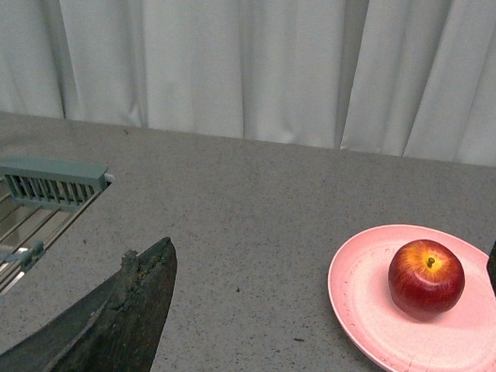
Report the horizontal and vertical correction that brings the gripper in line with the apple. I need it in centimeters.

Right: 12.8 centimetres, down: 21.4 centimetres.

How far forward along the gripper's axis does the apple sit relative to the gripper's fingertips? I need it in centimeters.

20.5 centimetres.

